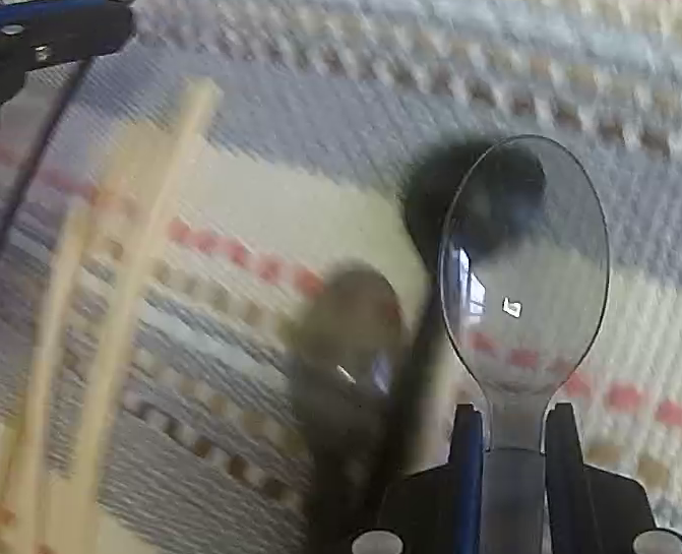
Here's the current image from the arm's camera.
Distance of the surface at x=167, y=246 from the lens?
Options: 11.5 cm | 20.3 cm
Answer: 20.3 cm
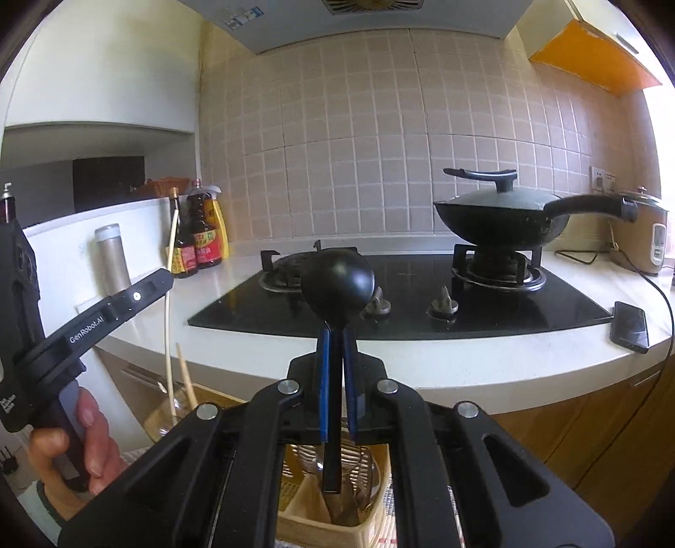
Distance of the surface at x=294, y=348 from the lens?
Options: 83.4 cm | 19.2 cm | 31.4 cm | 51.2 cm
Answer: 31.4 cm
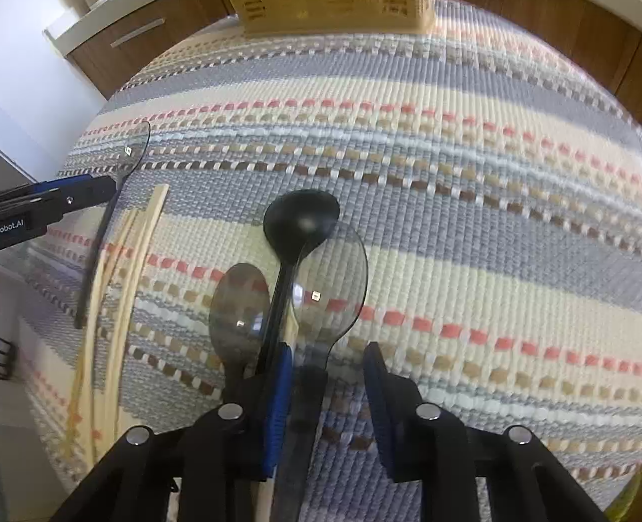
Distance of the surface at x=68, y=248 from the lens?
Options: 37.8 cm | 20.2 cm | 10.8 cm
Answer: 20.2 cm
